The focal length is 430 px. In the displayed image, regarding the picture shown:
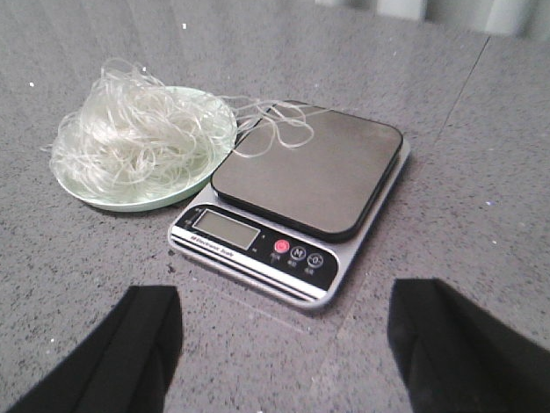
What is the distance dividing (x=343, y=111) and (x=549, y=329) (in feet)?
0.948

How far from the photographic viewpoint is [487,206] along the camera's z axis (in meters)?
0.383

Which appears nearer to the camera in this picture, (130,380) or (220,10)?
(130,380)

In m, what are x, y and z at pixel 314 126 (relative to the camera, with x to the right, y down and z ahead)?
(0.037, -0.077, 0.413)

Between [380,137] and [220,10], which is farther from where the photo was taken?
[220,10]

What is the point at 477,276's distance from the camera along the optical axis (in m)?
0.337

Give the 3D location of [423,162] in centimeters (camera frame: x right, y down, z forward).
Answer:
(14.5, -4.4, 42.5)

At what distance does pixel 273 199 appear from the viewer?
0.357 m

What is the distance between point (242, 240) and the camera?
0.349 metres

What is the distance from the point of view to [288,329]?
32.0 centimetres

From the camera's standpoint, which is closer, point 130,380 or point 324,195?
point 130,380

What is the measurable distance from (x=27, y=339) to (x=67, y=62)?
421 millimetres

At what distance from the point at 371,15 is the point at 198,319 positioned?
514mm

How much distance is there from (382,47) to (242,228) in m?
0.359

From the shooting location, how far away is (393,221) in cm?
37.8

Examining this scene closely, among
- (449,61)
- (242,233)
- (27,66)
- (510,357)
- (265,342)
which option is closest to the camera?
(510,357)

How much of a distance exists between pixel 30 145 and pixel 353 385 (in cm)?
42.5

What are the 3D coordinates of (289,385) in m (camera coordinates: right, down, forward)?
(0.010, 0.119, 0.294)

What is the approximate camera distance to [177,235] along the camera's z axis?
1.176 ft

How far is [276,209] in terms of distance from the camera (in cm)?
34.9

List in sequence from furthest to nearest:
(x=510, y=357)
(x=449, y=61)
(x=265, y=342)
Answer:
(x=449, y=61)
(x=265, y=342)
(x=510, y=357)

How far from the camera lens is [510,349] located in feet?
0.257

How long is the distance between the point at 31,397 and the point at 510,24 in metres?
0.667
